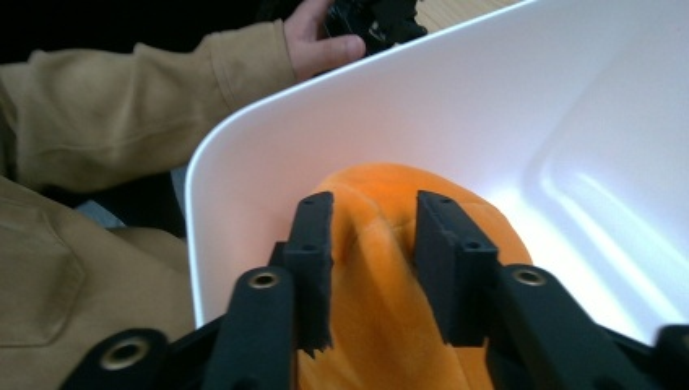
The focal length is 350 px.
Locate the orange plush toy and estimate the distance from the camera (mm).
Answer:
[382, 236], 106 mm

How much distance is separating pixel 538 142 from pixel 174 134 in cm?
29.1

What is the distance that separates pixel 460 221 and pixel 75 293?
25.9cm

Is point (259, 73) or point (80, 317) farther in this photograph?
point (259, 73)

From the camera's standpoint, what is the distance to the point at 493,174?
271 millimetres

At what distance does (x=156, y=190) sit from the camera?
0.37 meters

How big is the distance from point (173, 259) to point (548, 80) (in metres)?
0.31

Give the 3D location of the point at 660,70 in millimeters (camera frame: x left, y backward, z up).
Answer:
(-189, -209, 75)

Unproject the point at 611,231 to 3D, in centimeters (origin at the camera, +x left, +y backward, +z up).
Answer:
(-19.1, -24.9, -2.5)

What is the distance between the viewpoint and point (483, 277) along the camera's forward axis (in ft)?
0.25

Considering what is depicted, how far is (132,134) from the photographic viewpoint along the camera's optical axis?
290mm

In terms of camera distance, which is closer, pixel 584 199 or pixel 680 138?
pixel 680 138

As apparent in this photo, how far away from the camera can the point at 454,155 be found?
9.32 inches

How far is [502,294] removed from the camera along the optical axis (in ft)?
0.22

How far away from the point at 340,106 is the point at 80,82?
0.809 ft

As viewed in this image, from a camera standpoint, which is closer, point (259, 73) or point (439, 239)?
point (439, 239)

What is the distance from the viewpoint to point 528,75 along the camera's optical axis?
0.21 metres

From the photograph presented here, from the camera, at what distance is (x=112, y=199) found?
0.35m
